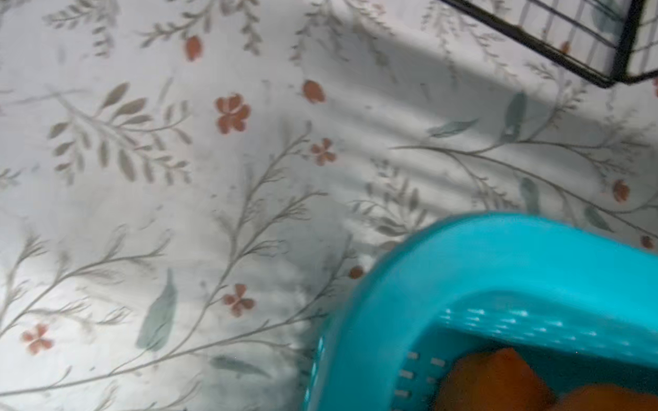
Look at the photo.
Find the depth of the point at [600, 146]. Answer in cm. Number only.
22.1

I need the actual distance from the point at [284, 158] to the point at [643, 287], not the on-screen one. Answer in cm. Number only.
12.3

Tell me which of the point at [236, 27] and the point at [643, 287] sits nearer to the lens.
point at [643, 287]

Could you estimate how far the point at [284, 158] is from the camera in cm? Number only.
16.5

What's the depth of the point at [144, 30] in this frame in cm? Number only.
14.6

Quick check: how far is the point at [600, 146] from the point at [539, 138] in cm? Number only.
3.6

What's the camera's distance to the point at [539, 138] in cm? Number only.
20.9

Depth of the point at [233, 363] from the viewer in cm? Number only.
15.4

